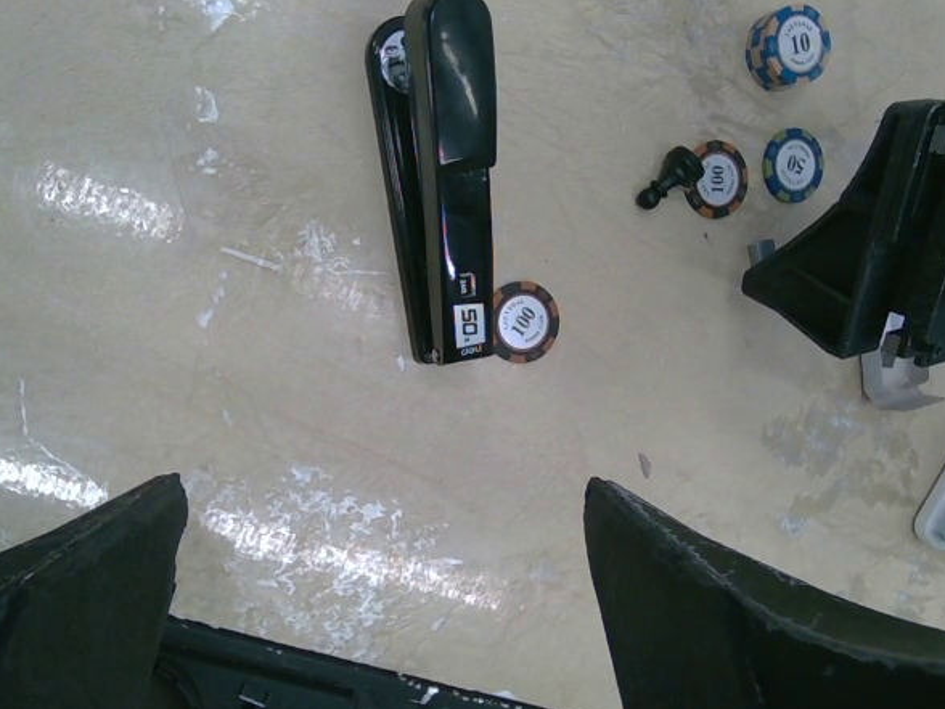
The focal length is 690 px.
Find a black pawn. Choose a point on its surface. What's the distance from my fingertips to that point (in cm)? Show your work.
Where the fingertips would meet: at (385, 491), depth ≈ 14.8 cm
Black pawn: at (683, 169), depth ≈ 34.1 cm
Forward = object depth - fingertip depth = 34.1 - 14.8 = 19.3 cm
Right of the fingertips ≈ 13.8 cm
Down from the fingertips ≈ -12.7 cm
Distance = sqrt(forward^2 + right^2 + down^2) = sqrt(19.3^2 + 13.8^2 + (-12.7)^2) = 26.9 cm
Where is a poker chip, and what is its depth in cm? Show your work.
Position in the image: (523, 303)
Edges: (527, 282), (527, 362)
Span in pixels = 362 - 282 = 80 px
Actual span ≈ 3.9 cm
Depth = focal length * actual span / span in pixels = 690 * 3.9 / 80 = 33.6 cm
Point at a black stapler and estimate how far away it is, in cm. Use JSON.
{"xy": [433, 65], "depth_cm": 24.4}
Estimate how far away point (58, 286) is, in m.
0.28
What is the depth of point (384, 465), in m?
0.33
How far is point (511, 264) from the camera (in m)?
0.33
